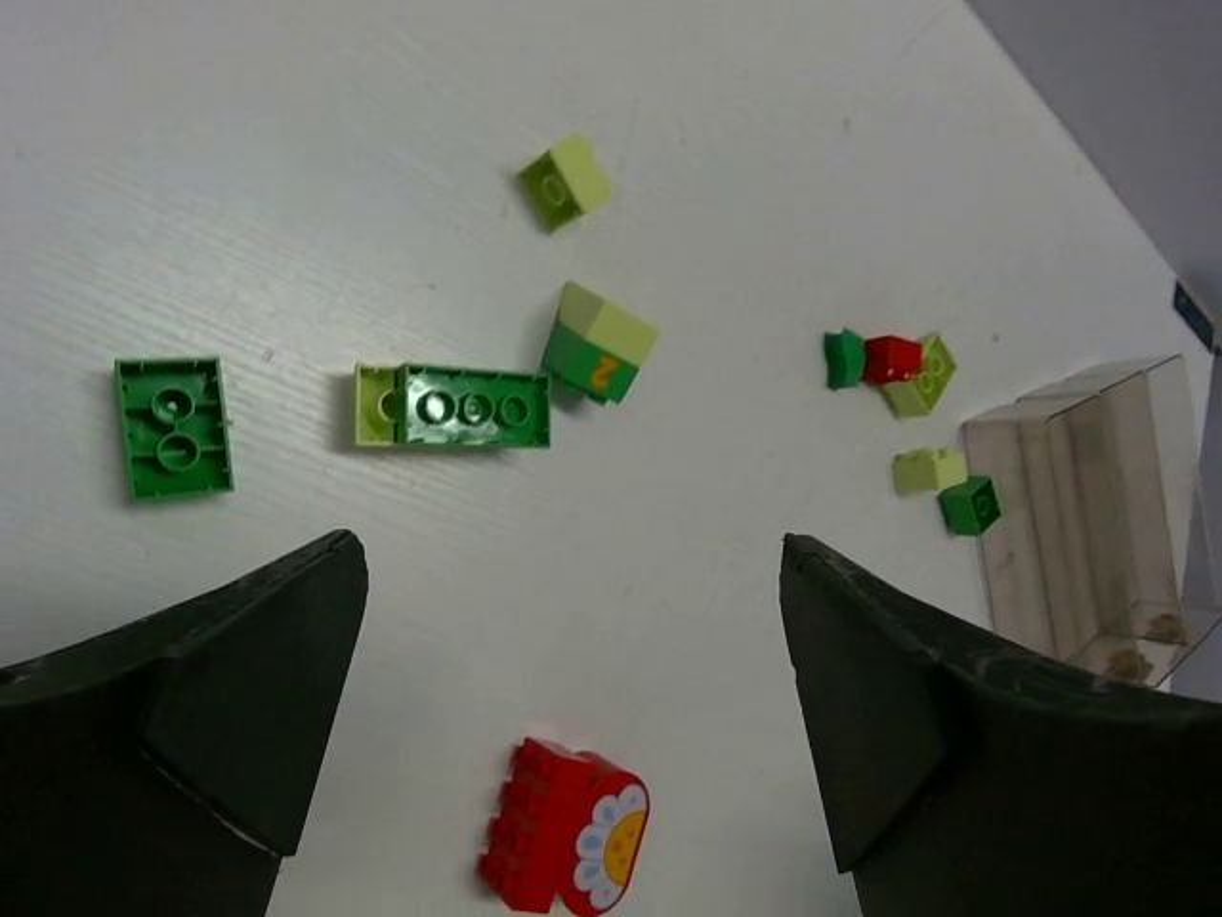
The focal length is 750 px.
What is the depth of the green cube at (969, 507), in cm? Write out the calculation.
Real size ~ 3.9 cm
Edge pixels: (944, 515), (997, 499)
Apparent size = sqrt((997 - 944)**2 + (515 - 499)**2) = 55 px
Distance = focal length * real size / apparent size = 750 * 3.9 / 55 = 53.2 cm
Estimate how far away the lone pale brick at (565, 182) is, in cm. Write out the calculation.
Real size ~ 3.1 cm
Edge pixels: (548, 149), (583, 215)
Apparent size = sqrt((583 - 548)**2 + (215 - 149)**2) = 75 px
Distance = focal length * real size / apparent size = 750 * 3.1 / 75 = 31.0 cm
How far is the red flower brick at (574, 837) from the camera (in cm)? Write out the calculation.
Real size ~ 6.7 cm
Edge pixels: (497, 815), (638, 856)
Apparent size = sqrt((638 - 497)**2 + (856 - 815)**2) = 147 px
Distance = focal length * real size / apparent size = 750 * 6.7 / 147 = 34.2 cm
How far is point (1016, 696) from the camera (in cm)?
6.9
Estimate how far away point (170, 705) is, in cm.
8.3
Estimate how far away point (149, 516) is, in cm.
26.7
